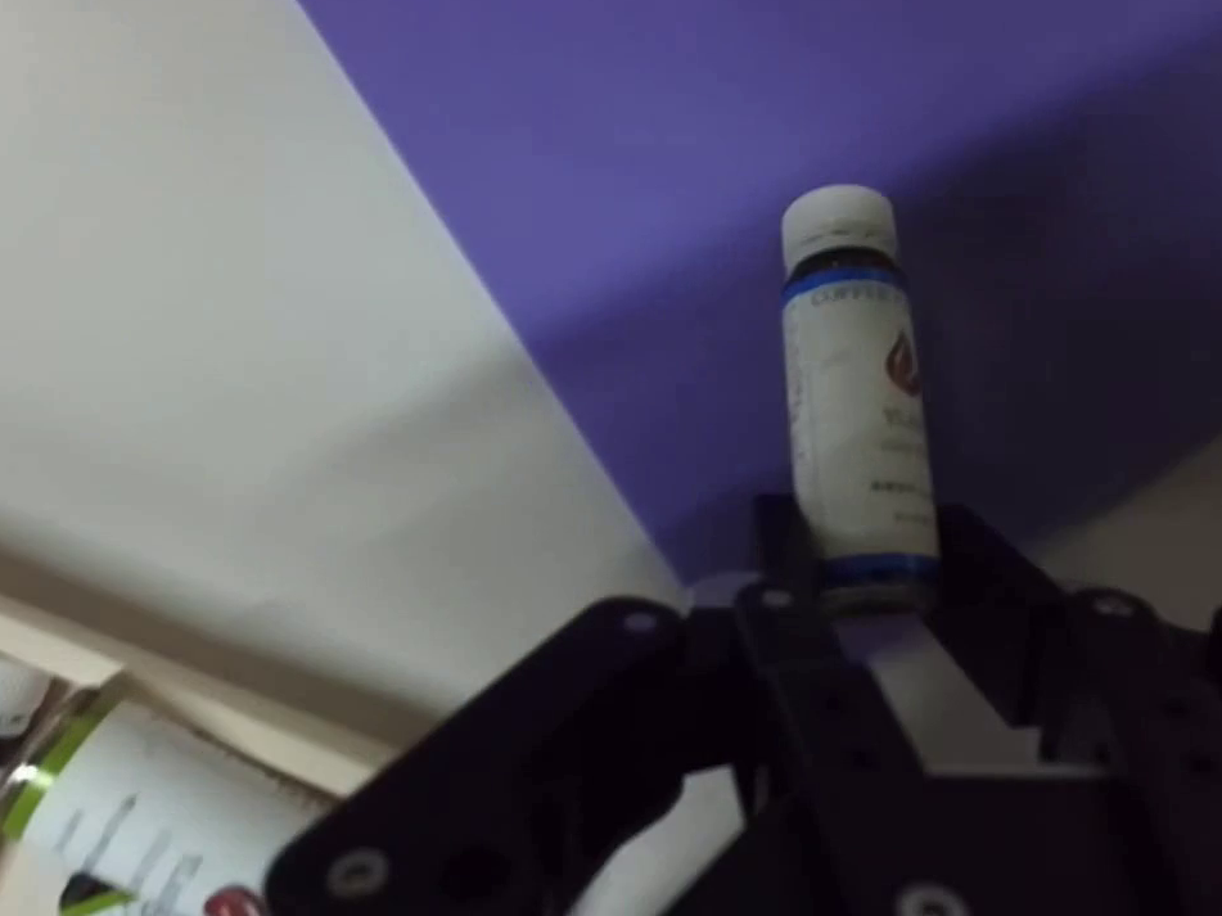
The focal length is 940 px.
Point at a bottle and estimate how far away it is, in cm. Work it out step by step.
Location: (865, 493)
Edge pixels: (789, 406), (921, 392)
Size in the image = sqrt((921 - 789)**2 + (406 - 392)**2) = 133 px
True size ~ 2.2 cm
Distance = focal length * true size / size in the image = 940 * 2.2 / 133 = 15.5 cm
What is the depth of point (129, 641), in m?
0.187
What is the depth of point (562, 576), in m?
0.191
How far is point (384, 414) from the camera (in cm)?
19.9
